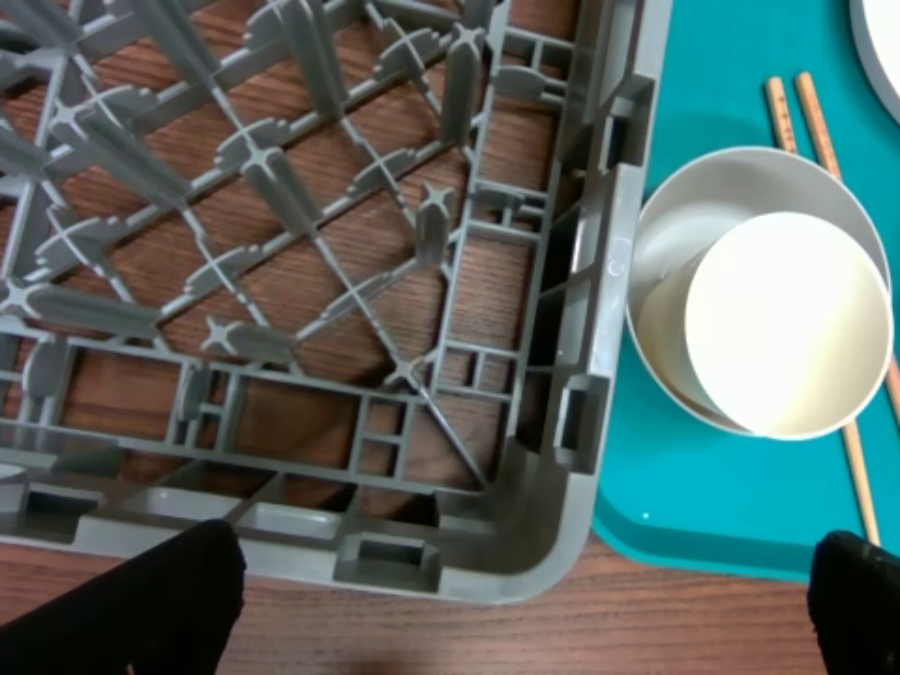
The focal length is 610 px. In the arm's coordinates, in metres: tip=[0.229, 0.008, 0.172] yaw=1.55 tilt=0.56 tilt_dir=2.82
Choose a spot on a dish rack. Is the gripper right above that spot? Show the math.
Dish rack: pixel (304, 282)
Going straight down, the gripper lands at: (455, 447)
Offset right in the picture: about -0.065 m
Offset up in the picture: about 0.070 m
Picture right, in the arm's axes = (cos(yaw), sin(yaw)) = (cos(1.55), sin(1.55)) = (0.021, 1.000)
Picture up, in the arm's axes = (-sin(yaw), cos(yaw)) = (-1.000, 0.021)
Move = offset right * picture right + offset up * picture up = -0.065 * (0.021, 1.000) + 0.070 * (-1.000, 0.021) = (-0.071, -0.064) m
New position = tip + move = (0.229, 0.008) + (-0.071, -0.064) = (0.158, -0.056) m
Distance to move = sqrt((-0.071)^2 + (-0.064)^2) = 0.096 m
Lined up (within 0.02 m)? 0.096 >= 0.02, so no
